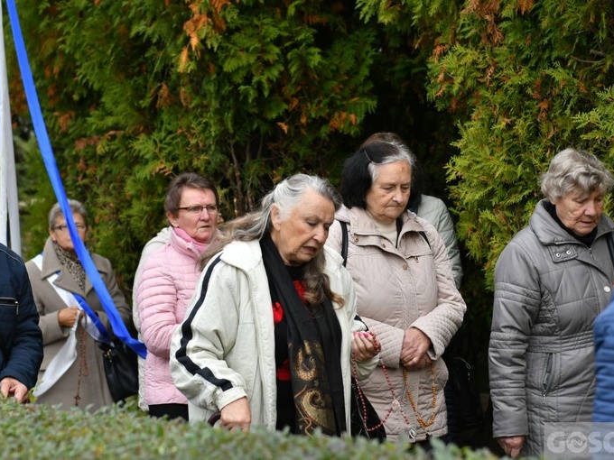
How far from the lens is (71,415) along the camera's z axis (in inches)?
139

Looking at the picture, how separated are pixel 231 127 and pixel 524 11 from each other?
2.45 meters

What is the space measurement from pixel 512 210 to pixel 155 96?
127 inches

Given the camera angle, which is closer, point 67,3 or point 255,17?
point 255,17

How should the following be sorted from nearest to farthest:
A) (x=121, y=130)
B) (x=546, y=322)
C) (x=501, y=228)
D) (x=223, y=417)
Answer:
(x=223, y=417), (x=546, y=322), (x=501, y=228), (x=121, y=130)

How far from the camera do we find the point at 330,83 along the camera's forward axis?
6.64m

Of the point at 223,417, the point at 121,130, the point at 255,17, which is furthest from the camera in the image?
the point at 121,130

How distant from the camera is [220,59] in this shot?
663 centimetres

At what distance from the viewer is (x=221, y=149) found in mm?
7029

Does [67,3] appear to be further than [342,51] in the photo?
Yes

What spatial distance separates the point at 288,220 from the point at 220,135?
117 inches

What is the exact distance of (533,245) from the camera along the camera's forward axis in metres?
4.57

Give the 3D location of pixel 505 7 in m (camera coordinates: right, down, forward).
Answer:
(1.11, -1.25, 5.24)

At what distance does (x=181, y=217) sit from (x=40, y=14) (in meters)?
3.74

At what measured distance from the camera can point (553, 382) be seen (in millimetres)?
4545

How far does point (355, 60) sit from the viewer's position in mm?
6693

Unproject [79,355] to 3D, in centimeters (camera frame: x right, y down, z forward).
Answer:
(-164, 91, 676)

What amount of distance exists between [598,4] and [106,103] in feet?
13.9

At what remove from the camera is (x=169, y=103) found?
7.20m

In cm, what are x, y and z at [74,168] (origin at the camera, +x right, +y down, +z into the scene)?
(-210, -56, 846)

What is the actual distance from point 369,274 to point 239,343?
1.15 metres

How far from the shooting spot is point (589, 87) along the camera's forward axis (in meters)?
5.07

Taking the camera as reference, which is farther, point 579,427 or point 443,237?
point 443,237
